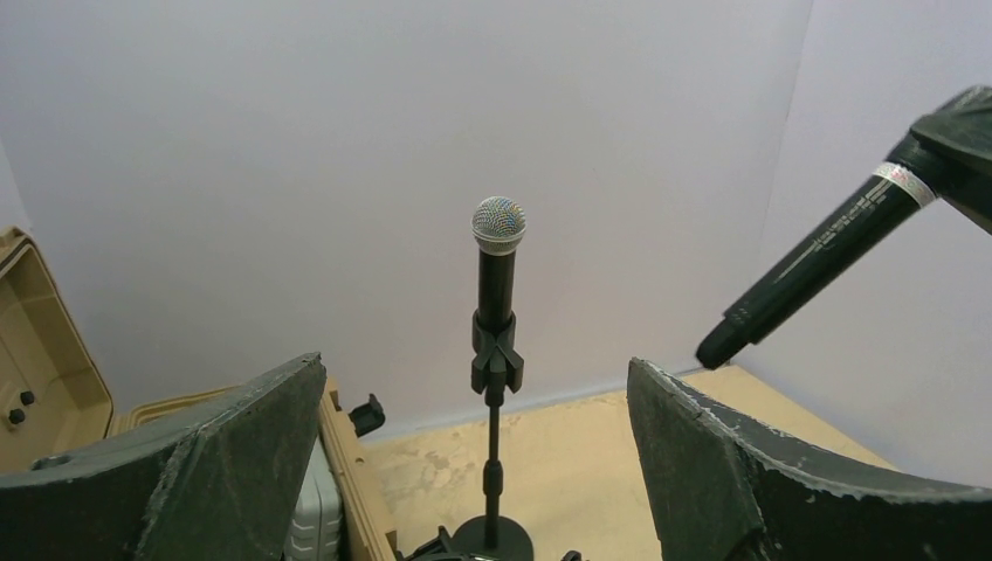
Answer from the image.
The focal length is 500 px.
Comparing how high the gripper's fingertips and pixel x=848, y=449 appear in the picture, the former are higher.
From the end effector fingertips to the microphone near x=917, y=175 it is 0.311 m.
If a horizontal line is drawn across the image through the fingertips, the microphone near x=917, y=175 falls above it.
